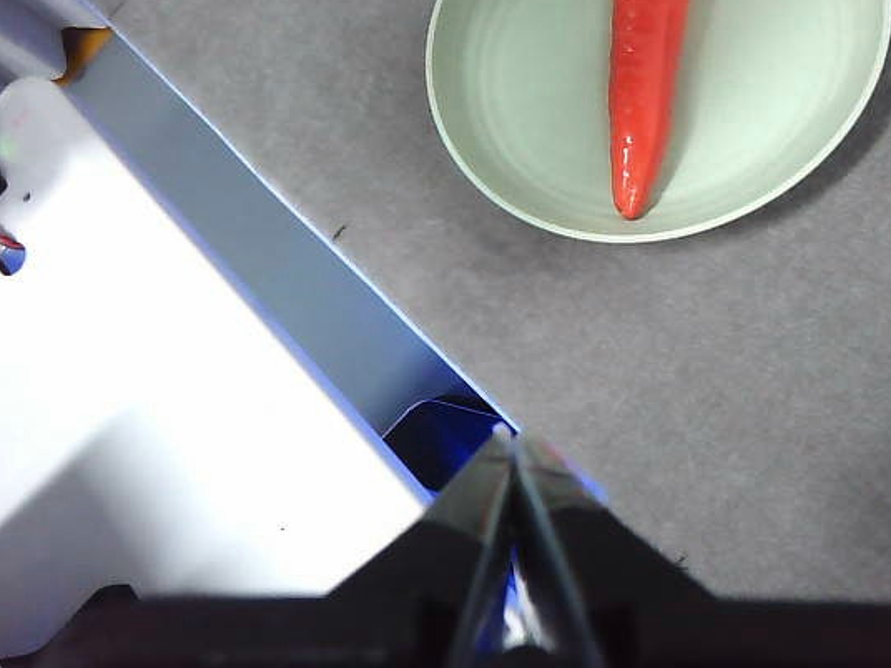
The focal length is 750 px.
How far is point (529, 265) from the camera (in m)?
0.34
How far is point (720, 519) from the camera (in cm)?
29.1
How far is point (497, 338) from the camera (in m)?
0.33
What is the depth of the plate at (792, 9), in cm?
31.6
